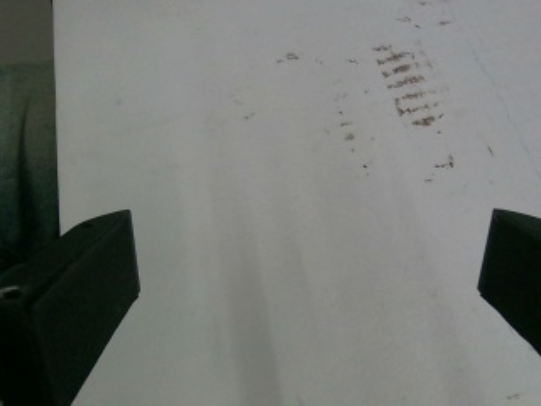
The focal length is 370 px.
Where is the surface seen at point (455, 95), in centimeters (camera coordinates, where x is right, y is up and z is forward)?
(13.1, 7.6, 25.6)

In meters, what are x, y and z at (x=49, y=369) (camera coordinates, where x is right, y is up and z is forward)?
(-0.037, -0.028, 0.061)

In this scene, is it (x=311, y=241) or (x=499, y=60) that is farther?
(x=499, y=60)

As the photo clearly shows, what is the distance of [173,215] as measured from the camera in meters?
0.218

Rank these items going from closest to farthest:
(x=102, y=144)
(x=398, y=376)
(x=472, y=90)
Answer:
(x=398, y=376) < (x=102, y=144) < (x=472, y=90)

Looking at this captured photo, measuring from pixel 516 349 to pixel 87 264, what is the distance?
0.731 feet

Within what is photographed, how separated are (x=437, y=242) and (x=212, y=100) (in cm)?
16.9

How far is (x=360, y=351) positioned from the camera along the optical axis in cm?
19.5

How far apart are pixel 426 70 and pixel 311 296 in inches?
7.22

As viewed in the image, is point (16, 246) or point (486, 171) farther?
point (16, 246)

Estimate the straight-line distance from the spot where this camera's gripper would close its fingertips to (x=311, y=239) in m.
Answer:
0.106

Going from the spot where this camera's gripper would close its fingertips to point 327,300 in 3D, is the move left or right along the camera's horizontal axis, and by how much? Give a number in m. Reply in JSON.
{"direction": "right", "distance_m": 0.021}

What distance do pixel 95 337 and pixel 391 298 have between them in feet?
0.553

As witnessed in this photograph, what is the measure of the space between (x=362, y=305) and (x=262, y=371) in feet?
0.211

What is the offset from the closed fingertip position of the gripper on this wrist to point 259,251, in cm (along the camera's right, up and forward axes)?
(-1.6, -2.1, 10.0)

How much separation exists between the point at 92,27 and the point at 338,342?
0.270 m

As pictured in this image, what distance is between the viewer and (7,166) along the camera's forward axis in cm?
36.0

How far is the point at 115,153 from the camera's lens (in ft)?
0.758

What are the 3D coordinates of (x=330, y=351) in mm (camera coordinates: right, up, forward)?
(32, -79, 195)

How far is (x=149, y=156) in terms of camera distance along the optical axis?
231 millimetres

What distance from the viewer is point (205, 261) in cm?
20.9

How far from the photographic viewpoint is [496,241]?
0.090m

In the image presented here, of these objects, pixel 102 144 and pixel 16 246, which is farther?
pixel 16 246

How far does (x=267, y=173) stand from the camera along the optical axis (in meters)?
0.230

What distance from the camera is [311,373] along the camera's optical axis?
0.625 ft

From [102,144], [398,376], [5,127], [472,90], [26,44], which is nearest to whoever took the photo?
[398,376]

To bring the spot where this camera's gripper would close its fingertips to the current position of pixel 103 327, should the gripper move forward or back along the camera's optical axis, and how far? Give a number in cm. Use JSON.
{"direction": "back", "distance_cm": 3.3}
